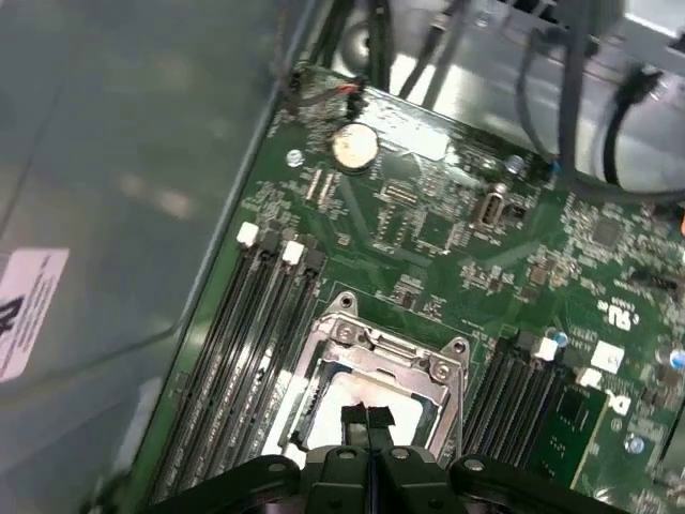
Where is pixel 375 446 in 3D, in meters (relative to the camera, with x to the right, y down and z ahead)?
(0.009, 0.053, 0.121)

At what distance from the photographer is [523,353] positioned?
7.38 inches

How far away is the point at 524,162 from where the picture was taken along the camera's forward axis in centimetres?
19.7

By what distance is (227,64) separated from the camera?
13.4cm

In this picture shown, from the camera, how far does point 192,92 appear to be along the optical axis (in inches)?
4.70

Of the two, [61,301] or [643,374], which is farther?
[643,374]

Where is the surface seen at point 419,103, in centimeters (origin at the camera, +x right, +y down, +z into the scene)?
(3.8, -8.0, 21.2)

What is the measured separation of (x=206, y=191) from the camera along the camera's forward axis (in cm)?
16.0

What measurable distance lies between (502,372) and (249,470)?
133 mm

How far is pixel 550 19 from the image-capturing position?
0.203 metres

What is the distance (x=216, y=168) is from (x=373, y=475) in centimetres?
12.0

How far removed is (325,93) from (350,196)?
4.6 centimetres

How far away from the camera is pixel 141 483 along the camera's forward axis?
197 millimetres

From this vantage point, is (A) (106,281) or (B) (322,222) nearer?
(A) (106,281)

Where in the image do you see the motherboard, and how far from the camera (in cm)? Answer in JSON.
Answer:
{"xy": [450, 237], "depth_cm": 19.7}

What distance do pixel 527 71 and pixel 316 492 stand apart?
0.211 m

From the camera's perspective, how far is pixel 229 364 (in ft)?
0.641

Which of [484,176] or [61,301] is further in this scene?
[484,176]
